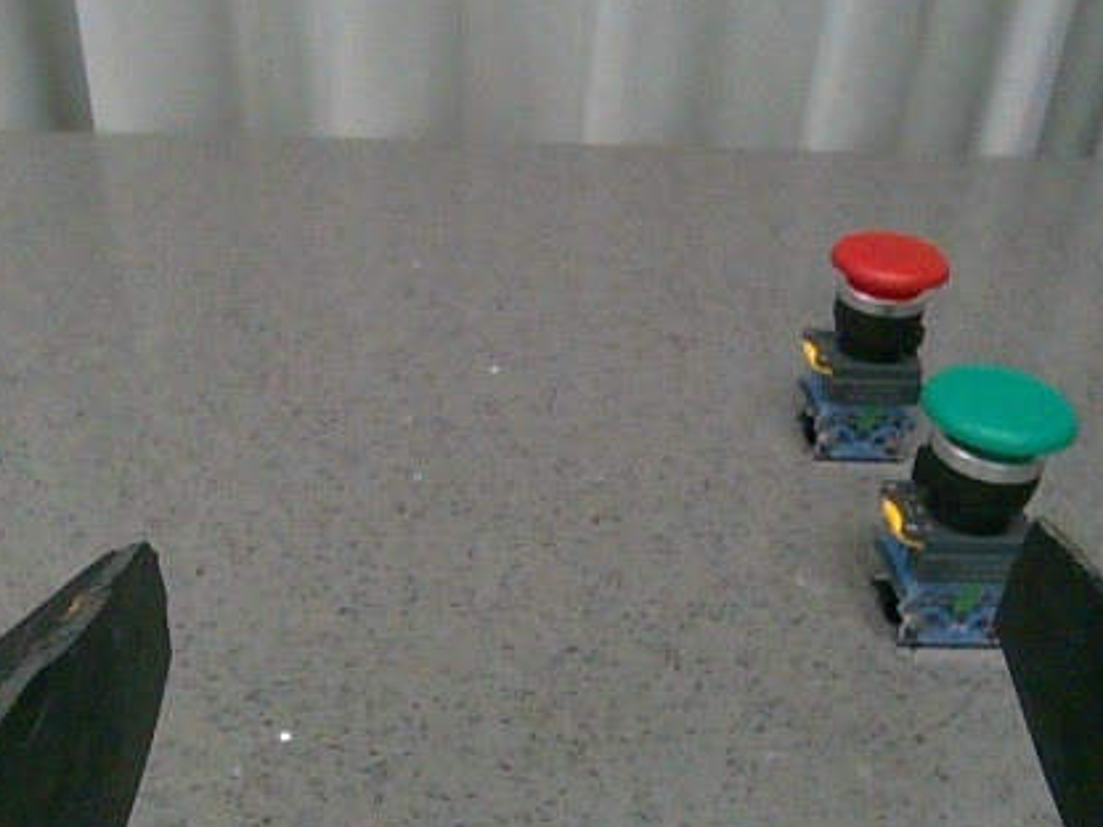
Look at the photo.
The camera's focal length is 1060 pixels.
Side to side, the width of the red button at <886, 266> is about 0.04 m.
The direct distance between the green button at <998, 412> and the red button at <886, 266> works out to 0.09 m.
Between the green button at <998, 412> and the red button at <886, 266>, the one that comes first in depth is the green button.
